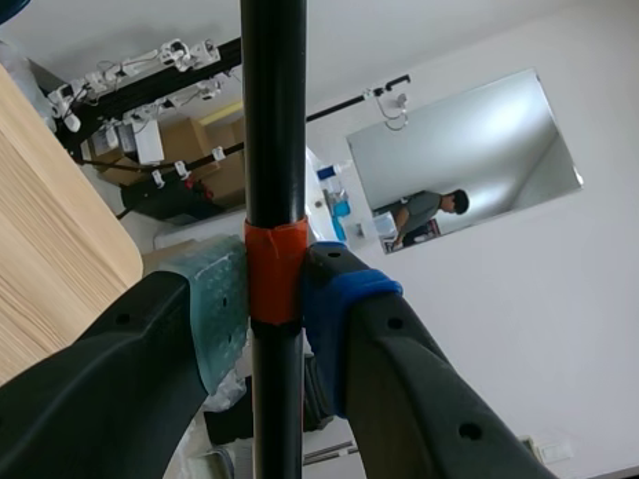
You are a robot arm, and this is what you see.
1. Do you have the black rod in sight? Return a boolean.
True
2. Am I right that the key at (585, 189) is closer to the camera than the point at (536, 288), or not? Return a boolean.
This photo doesn't show any key.
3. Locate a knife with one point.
I can't spot any knife.
